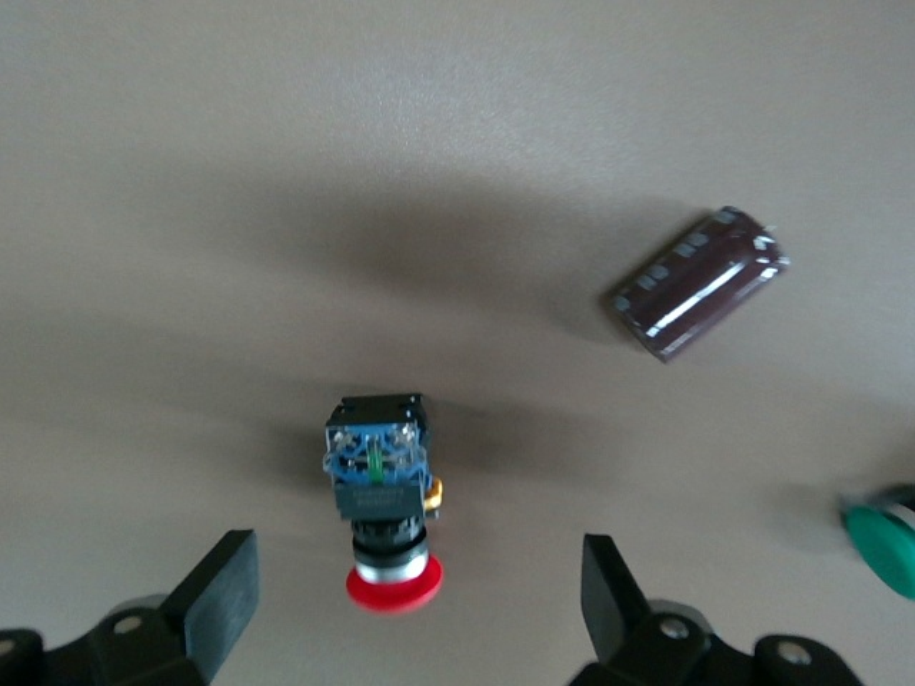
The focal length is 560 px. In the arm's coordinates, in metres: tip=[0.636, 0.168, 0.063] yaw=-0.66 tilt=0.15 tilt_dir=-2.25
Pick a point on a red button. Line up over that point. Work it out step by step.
Red button: pixel (379, 503)
Going straight down, the gripper lands at: (431, 472)
Gap right in the picture ≈ -0.019 m
Gap up in the picture ≈ -0.008 m
Picture right, in the arm's axes = (cos(yaw), sin(yaw)) = (cos(-0.66), sin(-0.66)) = (0.790, -0.613)
Picture up, in the arm's axes = (-sin(yaw), cos(yaw)) = (0.613, 0.790)
Move = gap right * picture right + gap up * picture up = -0.019 * (0.790, -0.613) + (-0.008) * (0.613, 0.790) = (-0.020, 0.005) m
Goal = tip + move = (0.636, 0.168) + (-0.020, 0.005) = (0.616, 0.173) m
Distance to move = sqrt((-0.020)^2 + 0.005^2) = 0.021 m
Lined up before the move (within 0.02 m)? 0.021 >= 0.02, so no
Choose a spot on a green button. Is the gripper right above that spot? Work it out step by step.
Green button: pixel (879, 543)
Going straight down, the gripper lands at: (431, 472)
Gap right in the picture ≈ 0.179 m
Gap up in the picture ≈ -0.036 m
Picture right, in the arm's axes = (cos(yaw), sin(yaw)) = (cos(-0.66), sin(-0.66)) = (0.790, -0.613)
Picture up, in the arm's axes = (-sin(yaw), cos(yaw)) = (0.613, 0.790)
Move = gap right * picture right + gap up * picture up = 0.179 * (0.790, -0.613) + (-0.036) * (0.613, 0.790) = (0.119, -0.138) m
Goal = tip + move = (0.636, 0.168) + (0.119, -0.138) = (0.755, 0.030) m
Distance to move = sqrt(0.119^2 + (-0.138)^2) = 0.182 m
Lined up (within 0.02 m)? 0.182 >= 0.02, so no
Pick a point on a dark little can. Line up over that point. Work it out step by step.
Dark little can: pixel (696, 282)
Going straight down, the gripper lands at: (431, 472)
Gap right in the picture ≈ 0.090 m
Gap up in the picture ≈ 0.071 m
Picture right, in the arm's axes = (cos(yaw), sin(yaw)) = (cos(-0.66), sin(-0.66)) = (0.790, -0.613)
Picture up, in the arm's axes = (-sin(yaw), cos(yaw)) = (0.613, 0.790)
Move = gap right * picture right + gap up * picture up = 0.090 * (0.790, -0.613) + 0.071 * (0.613, 0.790) = (0.115, 0.001) m
Goal = tip + move = (0.636, 0.168) + (0.115, 0.001) = (0.751, 0.169) m
Distance to move = sqrt(0.115^2 + 0.001^2) = 0.115 m
Lined up before the move (within 0.02 m)? 0.115 >= 0.02, so no
